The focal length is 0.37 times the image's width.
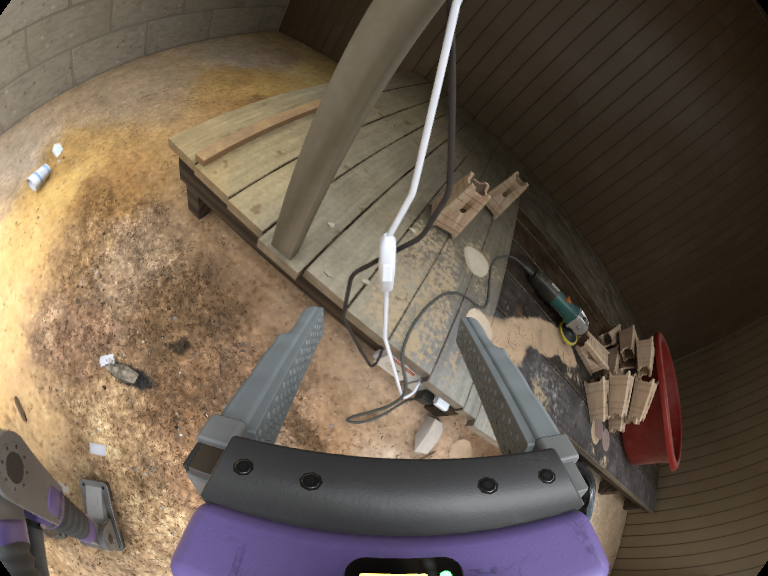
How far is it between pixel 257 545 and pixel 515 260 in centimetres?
101.0

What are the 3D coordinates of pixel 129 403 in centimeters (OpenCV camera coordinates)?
(-58.0, 26.3, 42.3)

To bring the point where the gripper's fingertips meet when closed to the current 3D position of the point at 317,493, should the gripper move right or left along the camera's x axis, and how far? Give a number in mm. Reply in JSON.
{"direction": "left", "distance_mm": 17}

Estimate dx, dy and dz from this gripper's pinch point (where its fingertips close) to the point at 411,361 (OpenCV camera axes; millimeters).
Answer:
(50, 124, 382)

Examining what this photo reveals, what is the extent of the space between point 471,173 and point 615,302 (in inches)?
63.69

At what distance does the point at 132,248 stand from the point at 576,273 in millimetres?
1779

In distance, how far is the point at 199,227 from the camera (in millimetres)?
682

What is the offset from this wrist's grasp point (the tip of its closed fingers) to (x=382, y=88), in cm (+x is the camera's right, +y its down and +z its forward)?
(-0.6, -22.8, 7.7)

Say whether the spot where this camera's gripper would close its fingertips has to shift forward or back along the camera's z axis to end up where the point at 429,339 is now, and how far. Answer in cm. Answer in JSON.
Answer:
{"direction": "forward", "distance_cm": 42.2}

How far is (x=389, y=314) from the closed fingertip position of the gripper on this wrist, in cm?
40.1

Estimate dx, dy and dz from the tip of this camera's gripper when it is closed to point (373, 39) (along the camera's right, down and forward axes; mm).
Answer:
(-14, -252, 25)

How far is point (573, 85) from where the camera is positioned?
1.022 meters

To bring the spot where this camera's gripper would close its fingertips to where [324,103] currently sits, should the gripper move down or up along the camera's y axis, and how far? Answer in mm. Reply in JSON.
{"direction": "up", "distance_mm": 225}

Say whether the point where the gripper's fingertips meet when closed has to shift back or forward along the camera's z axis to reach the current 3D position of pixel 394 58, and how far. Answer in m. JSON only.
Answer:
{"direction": "forward", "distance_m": 0.035}

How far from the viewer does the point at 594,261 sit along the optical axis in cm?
151.0

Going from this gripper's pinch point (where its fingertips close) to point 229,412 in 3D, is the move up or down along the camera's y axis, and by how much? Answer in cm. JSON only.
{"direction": "down", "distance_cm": 1.7}

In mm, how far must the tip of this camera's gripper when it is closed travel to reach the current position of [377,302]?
399

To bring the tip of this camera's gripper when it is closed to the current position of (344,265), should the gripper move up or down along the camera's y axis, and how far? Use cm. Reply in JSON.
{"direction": "up", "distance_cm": 6.7}

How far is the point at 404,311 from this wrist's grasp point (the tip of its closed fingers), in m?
0.426

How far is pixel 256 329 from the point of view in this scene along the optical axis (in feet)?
2.167
